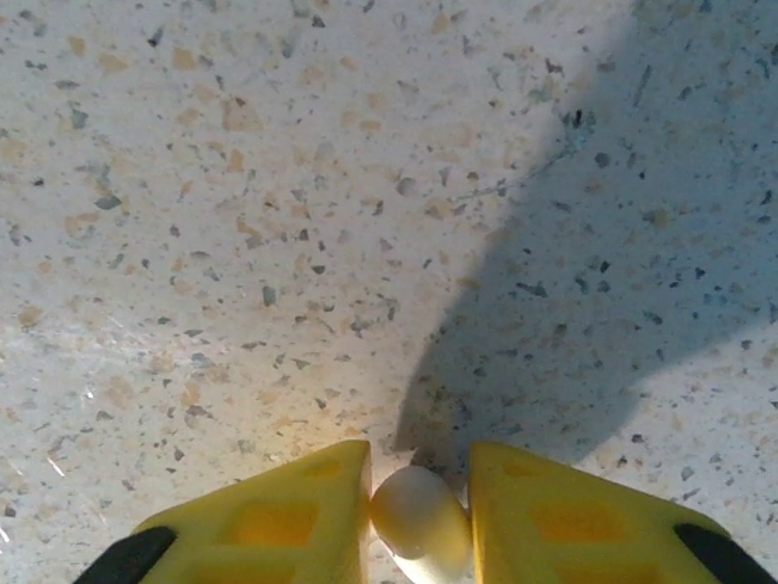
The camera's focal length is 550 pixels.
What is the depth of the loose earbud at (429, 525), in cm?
9.1
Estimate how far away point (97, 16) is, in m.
0.07
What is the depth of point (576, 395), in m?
0.10
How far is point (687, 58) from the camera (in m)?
0.08
